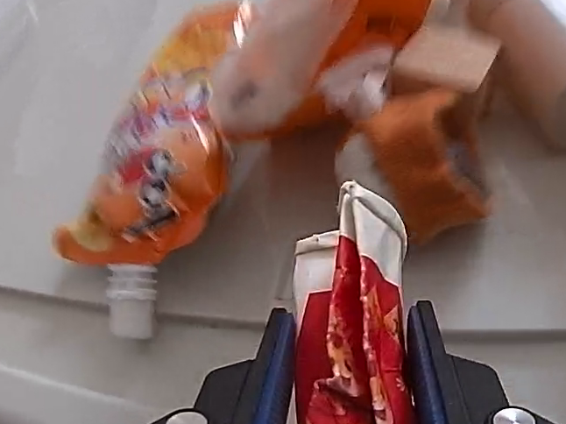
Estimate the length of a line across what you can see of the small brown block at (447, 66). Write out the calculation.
Real size ~ 3.7 cm
Edges: (398, 52), (493, 80)
Size in the image = sqrt((493 - 398)**2 + (80 - 52)**2) = 99 px
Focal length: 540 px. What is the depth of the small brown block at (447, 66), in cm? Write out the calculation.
Depth = focal length * real size / size in the image = 540 * 3.7 / 99 = 20.2 cm
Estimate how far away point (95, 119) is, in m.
0.273
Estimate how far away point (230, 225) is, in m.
0.209
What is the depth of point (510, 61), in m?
0.201
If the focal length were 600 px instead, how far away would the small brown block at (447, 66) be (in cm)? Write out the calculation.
Depth = focal length * real size / size in the image = 600 * 3.7 / 99 = 22.4 cm
